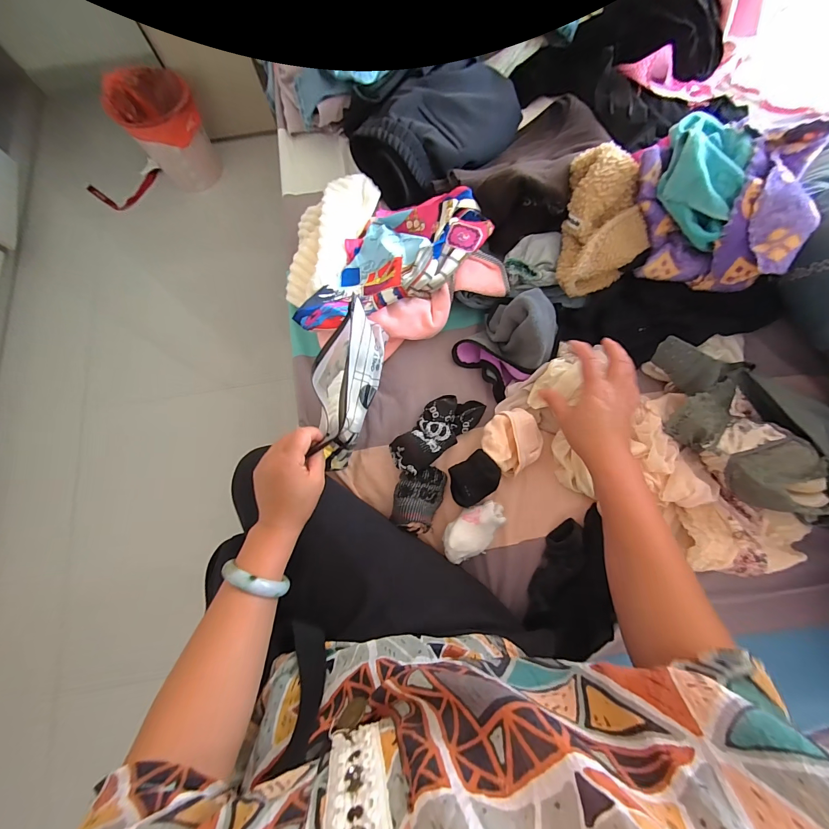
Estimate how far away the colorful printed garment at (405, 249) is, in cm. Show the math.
Endpoints: (302, 301), (490, 236)
True size ≈ 31.2 cm
Size in the image = √((490 − 302)² + (301 − 236)²) = 199 px
Focal length ≈ 350 px
Distance = focal length × true size / size in the image = 350 × 31.2 / 199 = 54.9 cm
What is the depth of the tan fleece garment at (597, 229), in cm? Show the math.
Endpoints: (612, 142), (593, 293)
True size ≈ 22.2 cm
Size in the image = √((612 − 593)² + (293 − 142)²) = 152 px
Distance = focal length × true size / size in the image = 350 × 22.2 / 152 = 51.1 cm
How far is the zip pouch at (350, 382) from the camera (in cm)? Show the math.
Endpoints: (365, 313), (307, 457)
True size ≈ 21.4 cm
Size in the image = √((365 − 307)² + (457 − 313)²) = 155 px
Distance = focal length × true size / size in the image = 350 × 21.4 / 155 = 48.3 cm
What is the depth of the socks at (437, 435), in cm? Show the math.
Endpoints: (400, 470), (478, 401)
True size ≈ 15.2 cm
Size in the image = √((478 − 400)² + (470 − 401)²) = 104 px
Distance = focal length × true size / size in the image = 350 × 15.2 / 104 = 51.2 cm
